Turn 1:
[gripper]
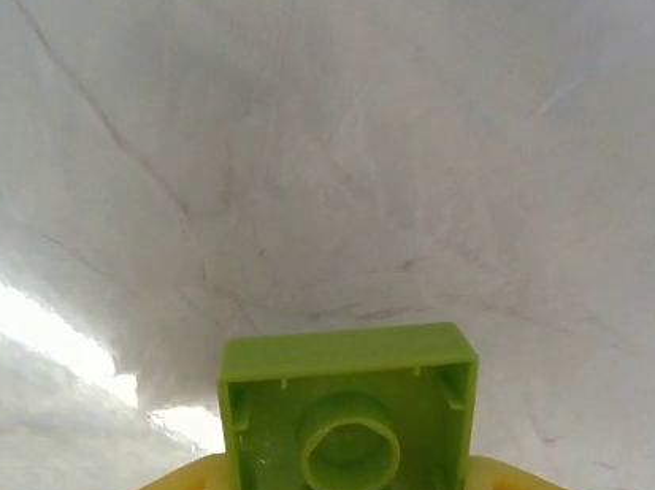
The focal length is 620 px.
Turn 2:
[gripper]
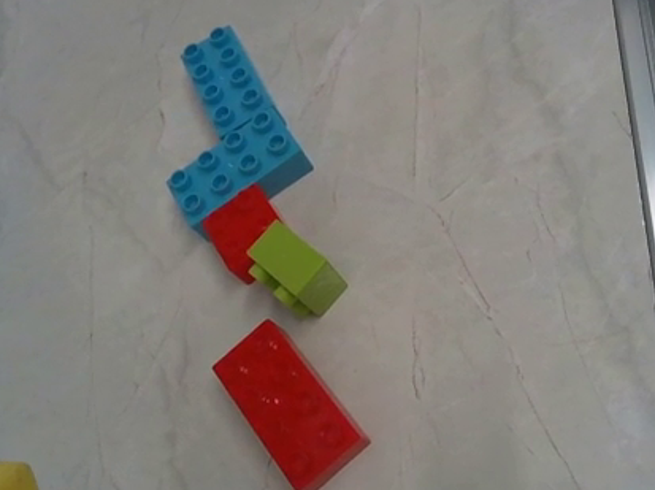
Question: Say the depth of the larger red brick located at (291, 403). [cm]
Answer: 24

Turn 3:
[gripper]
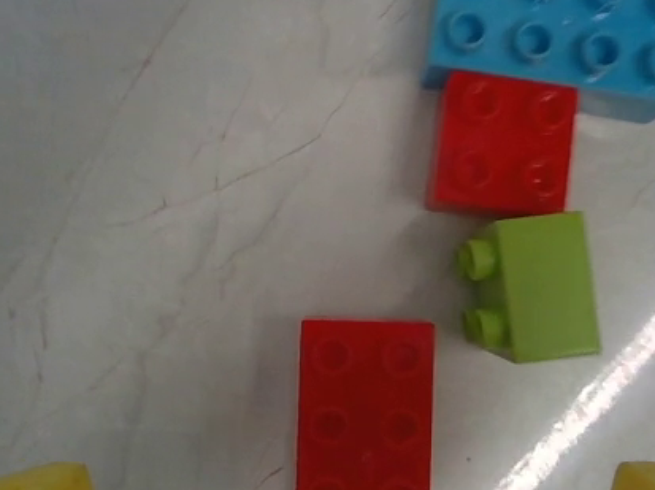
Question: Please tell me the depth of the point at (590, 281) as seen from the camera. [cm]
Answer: 13

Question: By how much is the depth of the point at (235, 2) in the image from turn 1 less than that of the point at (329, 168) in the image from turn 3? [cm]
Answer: 7

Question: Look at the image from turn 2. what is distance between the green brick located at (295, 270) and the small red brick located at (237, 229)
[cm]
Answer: 5

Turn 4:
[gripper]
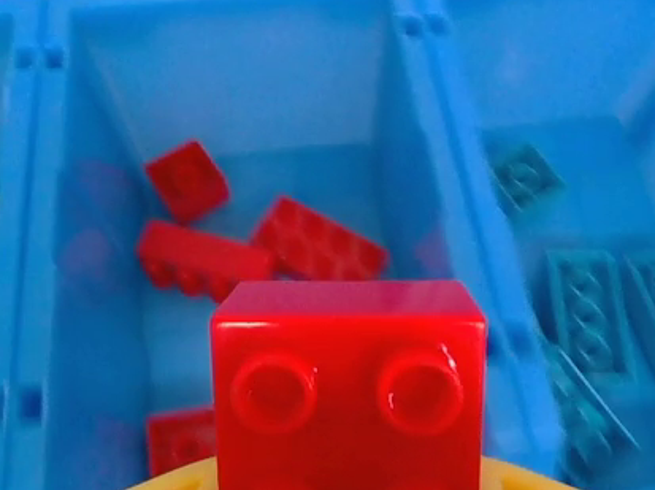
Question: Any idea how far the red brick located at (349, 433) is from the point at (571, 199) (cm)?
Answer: 31

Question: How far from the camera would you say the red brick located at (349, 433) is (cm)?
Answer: 7

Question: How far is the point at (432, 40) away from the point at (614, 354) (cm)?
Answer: 17

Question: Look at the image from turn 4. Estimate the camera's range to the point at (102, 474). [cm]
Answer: 22

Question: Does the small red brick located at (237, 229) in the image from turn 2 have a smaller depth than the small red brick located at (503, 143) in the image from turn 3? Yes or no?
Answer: No.

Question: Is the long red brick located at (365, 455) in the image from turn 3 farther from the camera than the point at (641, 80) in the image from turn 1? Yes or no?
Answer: Yes.

